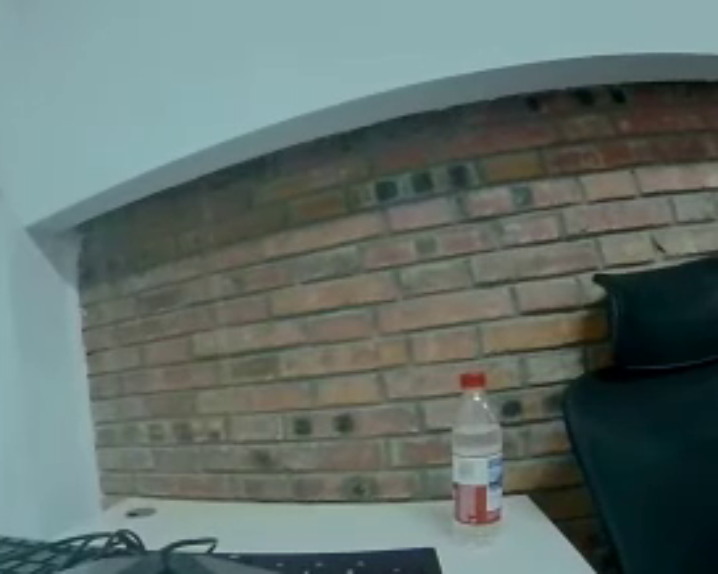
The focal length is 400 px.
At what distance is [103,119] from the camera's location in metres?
0.740

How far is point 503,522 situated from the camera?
0.603m

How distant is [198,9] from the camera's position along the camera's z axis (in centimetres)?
76.8

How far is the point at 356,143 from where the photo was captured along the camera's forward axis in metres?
0.867

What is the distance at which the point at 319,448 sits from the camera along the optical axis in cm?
75.5

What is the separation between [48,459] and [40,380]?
7.51 inches

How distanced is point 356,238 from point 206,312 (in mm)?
348

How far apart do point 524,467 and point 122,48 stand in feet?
3.932

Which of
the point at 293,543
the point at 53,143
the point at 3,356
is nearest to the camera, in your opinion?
the point at 293,543

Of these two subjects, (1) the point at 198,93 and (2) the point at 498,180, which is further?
(2) the point at 498,180

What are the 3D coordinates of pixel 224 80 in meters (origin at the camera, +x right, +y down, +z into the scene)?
(-0.226, -0.411, 0.734)

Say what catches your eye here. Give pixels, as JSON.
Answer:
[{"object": "keyboard", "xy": [345, 570]}]

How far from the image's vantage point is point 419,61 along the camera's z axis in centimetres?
71.3

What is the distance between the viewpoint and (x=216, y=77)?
73.6 cm

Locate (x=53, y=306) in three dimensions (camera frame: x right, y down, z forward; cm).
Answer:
(-71.8, 2.0, 76.9)

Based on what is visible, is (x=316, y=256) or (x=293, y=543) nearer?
(x=293, y=543)

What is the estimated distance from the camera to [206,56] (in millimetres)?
746

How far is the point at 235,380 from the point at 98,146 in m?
0.599
